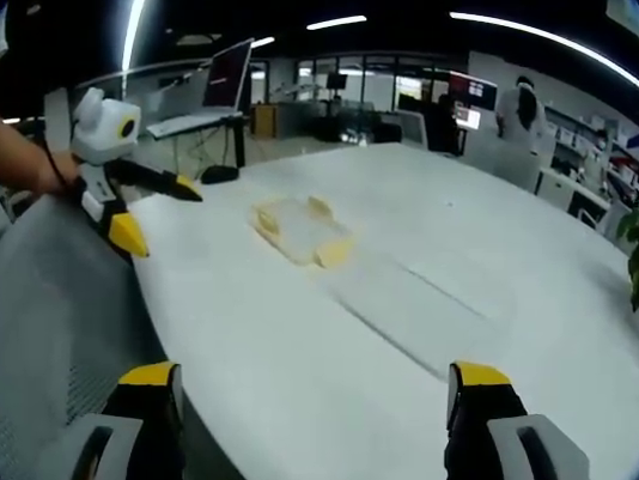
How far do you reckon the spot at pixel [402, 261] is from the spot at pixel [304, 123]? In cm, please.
Just about 475.2 cm.

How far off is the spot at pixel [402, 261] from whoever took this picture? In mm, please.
Approximately 338 mm.

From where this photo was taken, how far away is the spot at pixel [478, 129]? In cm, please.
I'd estimate 244.2 cm.

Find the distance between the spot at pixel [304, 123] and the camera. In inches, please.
It's about 177.2 in away.

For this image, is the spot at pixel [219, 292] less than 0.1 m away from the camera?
no

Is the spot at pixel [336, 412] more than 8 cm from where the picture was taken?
yes

